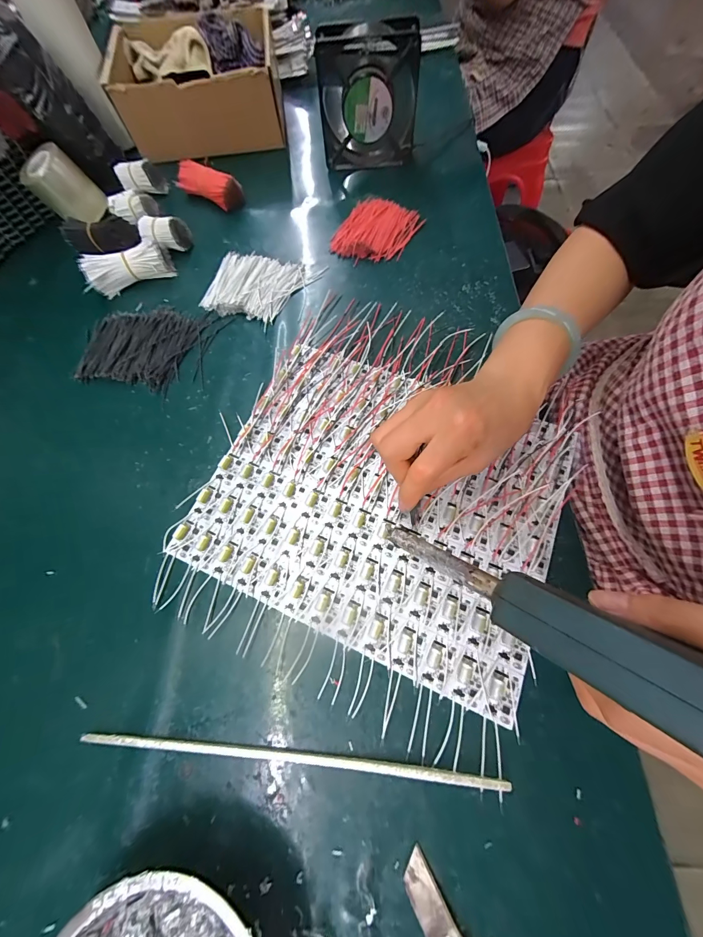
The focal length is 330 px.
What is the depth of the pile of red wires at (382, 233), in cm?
40.2
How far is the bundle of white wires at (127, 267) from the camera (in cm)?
38.3
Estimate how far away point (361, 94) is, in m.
0.392
